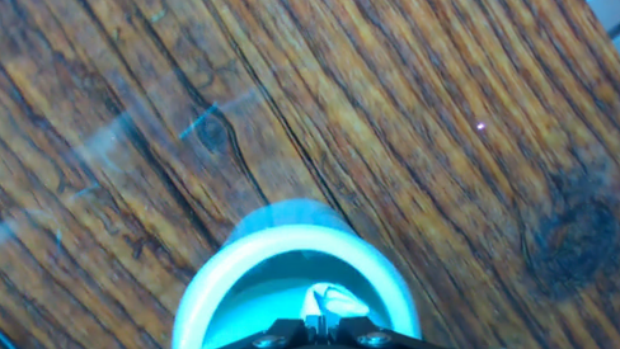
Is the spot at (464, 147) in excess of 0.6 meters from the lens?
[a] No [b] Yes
a
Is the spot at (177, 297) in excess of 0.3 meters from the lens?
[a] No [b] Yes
b
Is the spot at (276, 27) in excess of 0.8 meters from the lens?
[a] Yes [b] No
b
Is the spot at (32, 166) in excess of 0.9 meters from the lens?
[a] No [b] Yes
a
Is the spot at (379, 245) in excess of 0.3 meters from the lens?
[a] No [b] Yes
b
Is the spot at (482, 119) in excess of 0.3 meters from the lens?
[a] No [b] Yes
b
